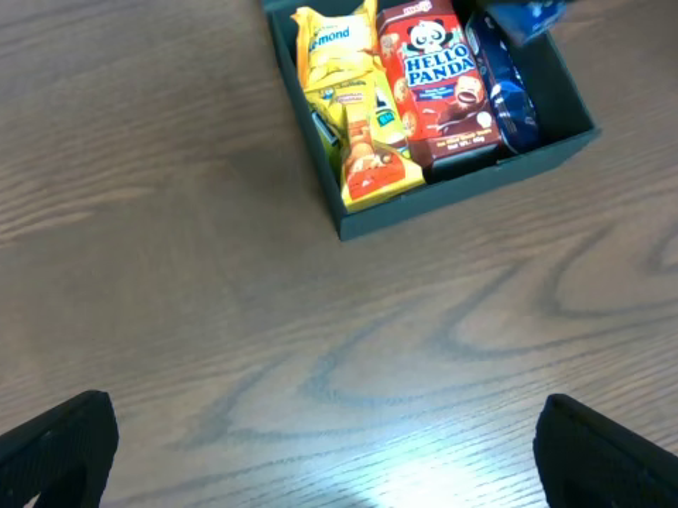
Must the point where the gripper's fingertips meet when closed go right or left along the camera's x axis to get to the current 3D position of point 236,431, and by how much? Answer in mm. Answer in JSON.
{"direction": "left", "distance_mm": 81}

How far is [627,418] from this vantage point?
1.236 ft

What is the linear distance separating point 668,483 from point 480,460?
347mm

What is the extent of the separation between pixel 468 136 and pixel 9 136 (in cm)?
42.5

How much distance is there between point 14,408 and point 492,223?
1.458ft

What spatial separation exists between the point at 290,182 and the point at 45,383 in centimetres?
27.6

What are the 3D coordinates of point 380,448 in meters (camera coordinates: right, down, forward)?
(0.034, 0.158, 0.375)

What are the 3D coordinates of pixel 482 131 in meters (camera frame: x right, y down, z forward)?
(0.114, -0.098, 0.371)

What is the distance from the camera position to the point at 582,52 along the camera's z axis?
1.422 ft

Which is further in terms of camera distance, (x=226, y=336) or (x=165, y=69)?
(x=165, y=69)

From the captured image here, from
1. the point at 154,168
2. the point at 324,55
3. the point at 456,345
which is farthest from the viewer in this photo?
the point at 154,168

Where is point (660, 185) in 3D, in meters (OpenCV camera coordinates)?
(0.281, -0.060, 0.410)

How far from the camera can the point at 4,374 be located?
0.387m

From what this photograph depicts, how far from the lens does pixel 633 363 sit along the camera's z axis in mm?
384

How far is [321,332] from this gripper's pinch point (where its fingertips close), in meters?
0.298

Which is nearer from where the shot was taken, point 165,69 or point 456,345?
point 456,345

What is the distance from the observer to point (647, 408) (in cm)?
37.8

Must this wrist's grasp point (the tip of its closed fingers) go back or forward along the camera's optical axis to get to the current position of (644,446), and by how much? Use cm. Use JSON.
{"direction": "back", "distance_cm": 2.4}

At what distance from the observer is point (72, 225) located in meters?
0.410

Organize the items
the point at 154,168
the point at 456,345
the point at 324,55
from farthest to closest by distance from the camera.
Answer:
the point at 154,168 → the point at 456,345 → the point at 324,55

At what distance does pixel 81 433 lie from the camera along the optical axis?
3.20 inches

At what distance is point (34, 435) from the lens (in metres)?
0.070

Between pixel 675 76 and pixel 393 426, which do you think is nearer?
pixel 393 426

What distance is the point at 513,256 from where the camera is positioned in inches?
15.78

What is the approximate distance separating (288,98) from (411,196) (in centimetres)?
17.5

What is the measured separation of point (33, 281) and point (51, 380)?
0.090m

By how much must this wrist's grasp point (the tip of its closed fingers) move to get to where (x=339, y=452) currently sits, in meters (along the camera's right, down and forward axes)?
(0.005, 0.128, 0.279)
